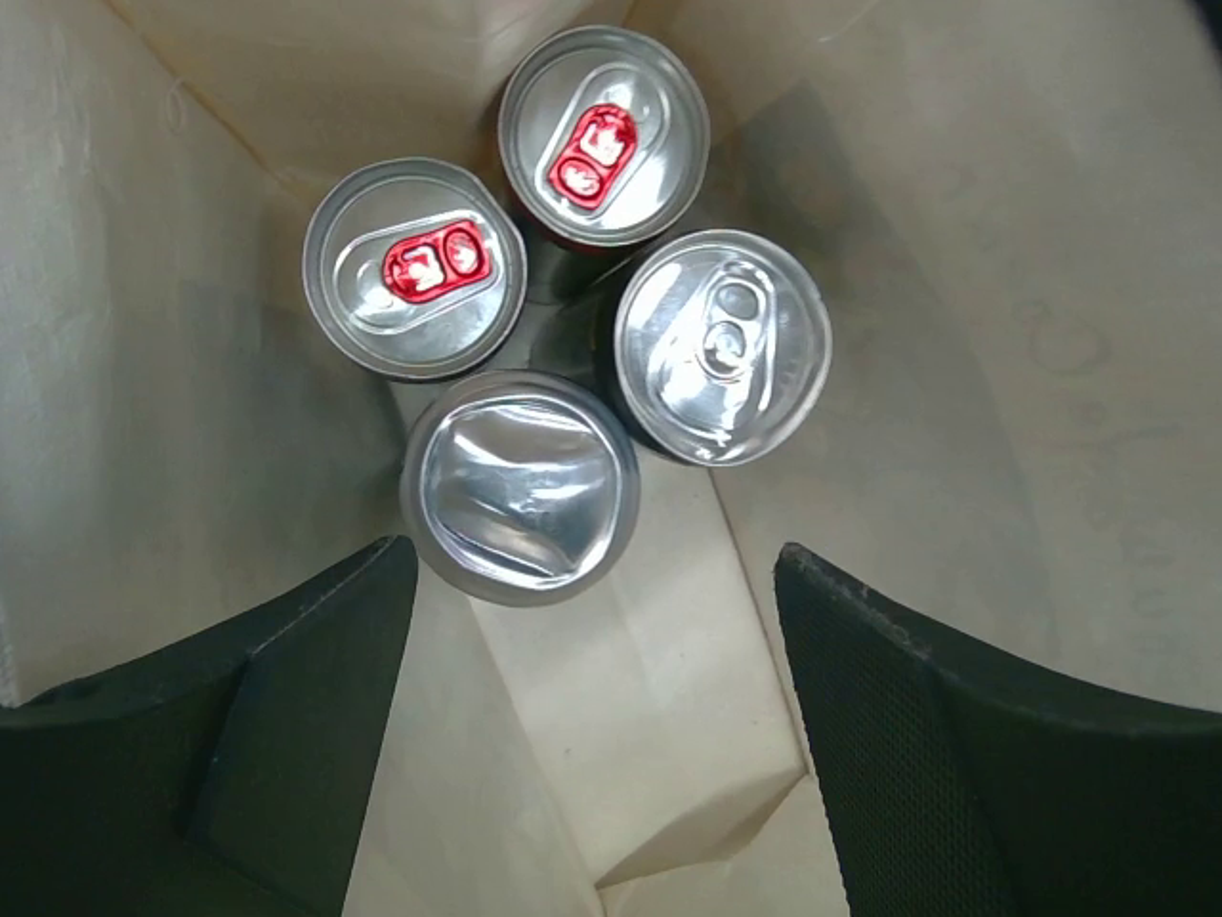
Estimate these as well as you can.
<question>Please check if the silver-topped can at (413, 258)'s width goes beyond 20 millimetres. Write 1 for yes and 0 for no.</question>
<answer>1</answer>
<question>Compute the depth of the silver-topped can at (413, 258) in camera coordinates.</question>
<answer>I'd say 174 millimetres.</answer>
